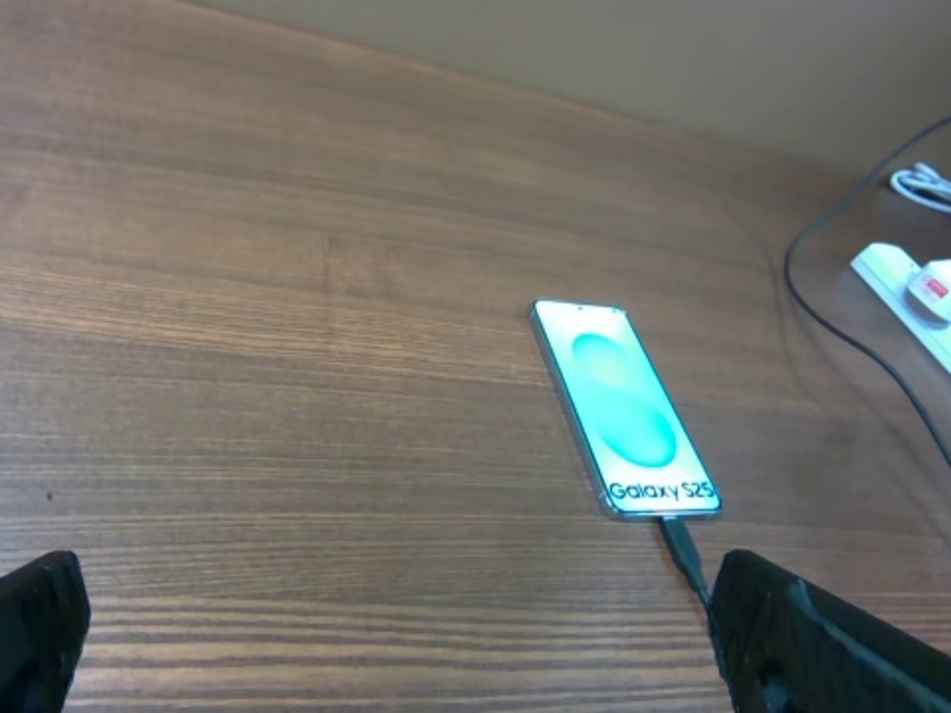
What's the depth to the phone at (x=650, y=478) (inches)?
Along the camera's viewing axis, the phone at (x=650, y=478) is 12.9 inches out.
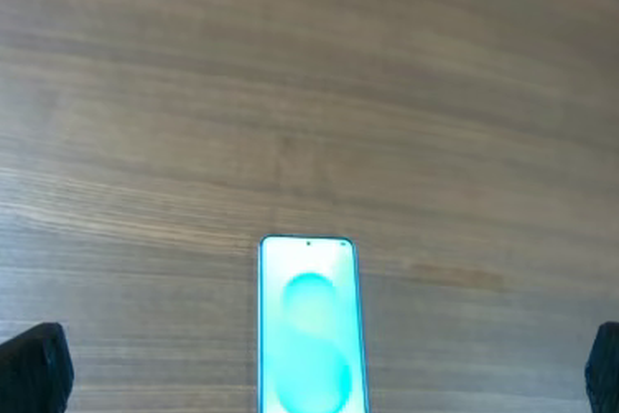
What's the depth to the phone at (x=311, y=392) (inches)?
Along the camera's viewing axis, the phone at (x=311, y=392) is 13.3 inches out.
